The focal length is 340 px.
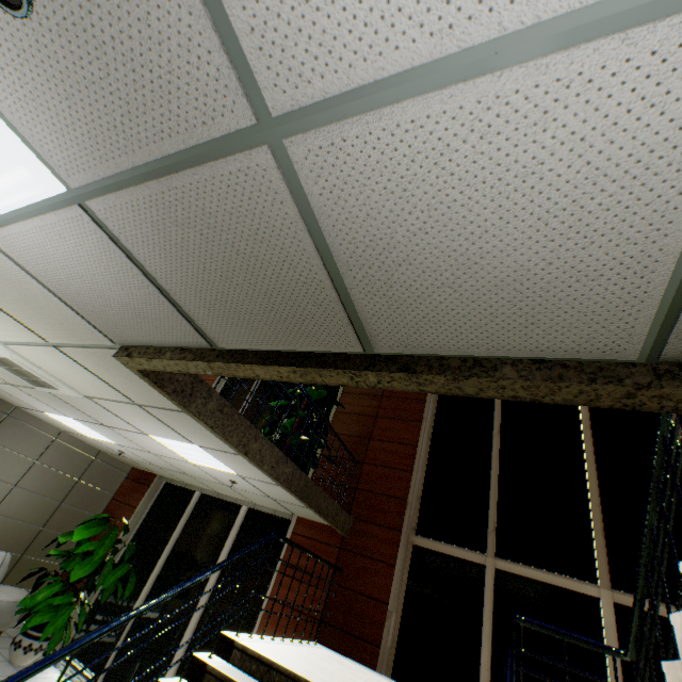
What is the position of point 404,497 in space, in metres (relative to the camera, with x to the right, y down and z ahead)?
(1.11, 2.73, 5.95)

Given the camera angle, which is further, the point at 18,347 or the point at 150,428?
the point at 150,428

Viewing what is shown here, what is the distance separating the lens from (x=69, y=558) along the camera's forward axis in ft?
19.9

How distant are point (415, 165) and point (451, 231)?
219 mm

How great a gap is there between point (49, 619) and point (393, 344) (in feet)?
25.2

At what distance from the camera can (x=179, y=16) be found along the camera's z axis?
79 centimetres

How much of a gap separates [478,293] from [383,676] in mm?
5665

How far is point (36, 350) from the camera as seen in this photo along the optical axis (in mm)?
3256

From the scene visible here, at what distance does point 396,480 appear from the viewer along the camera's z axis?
6191mm

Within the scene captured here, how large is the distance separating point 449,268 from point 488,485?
19.1 ft

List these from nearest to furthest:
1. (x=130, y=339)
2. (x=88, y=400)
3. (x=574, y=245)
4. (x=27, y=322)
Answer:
1. (x=574, y=245)
2. (x=130, y=339)
3. (x=27, y=322)
4. (x=88, y=400)

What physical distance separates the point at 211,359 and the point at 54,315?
4.52 feet

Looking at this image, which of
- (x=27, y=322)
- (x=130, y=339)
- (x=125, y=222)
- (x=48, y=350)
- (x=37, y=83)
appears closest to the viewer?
(x=37, y=83)

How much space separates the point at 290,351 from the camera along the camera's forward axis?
1.84m

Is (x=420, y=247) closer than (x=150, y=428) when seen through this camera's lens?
Yes

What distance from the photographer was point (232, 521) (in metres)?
6.96

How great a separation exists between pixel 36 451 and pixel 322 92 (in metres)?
9.10

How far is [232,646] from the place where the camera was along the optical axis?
10.8 ft

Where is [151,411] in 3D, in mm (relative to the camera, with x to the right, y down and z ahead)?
(-2066, 774, 3725)

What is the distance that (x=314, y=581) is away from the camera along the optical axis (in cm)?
558

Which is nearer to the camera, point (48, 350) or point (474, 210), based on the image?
point (474, 210)

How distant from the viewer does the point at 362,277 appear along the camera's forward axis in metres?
1.25

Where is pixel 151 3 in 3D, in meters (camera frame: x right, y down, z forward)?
(-0.44, -0.78, 0.79)
